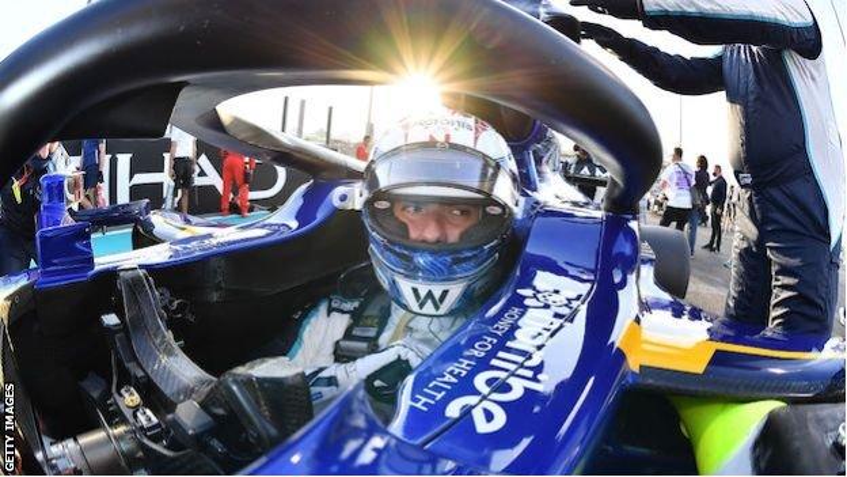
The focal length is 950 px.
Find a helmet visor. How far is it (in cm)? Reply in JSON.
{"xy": [441, 173], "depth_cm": 139.9}
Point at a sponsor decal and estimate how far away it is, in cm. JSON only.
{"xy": [506, 358], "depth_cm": 120.9}
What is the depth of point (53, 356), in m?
1.44
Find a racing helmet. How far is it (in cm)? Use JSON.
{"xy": [439, 212], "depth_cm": 147.1}
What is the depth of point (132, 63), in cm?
86.6
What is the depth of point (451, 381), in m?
1.17
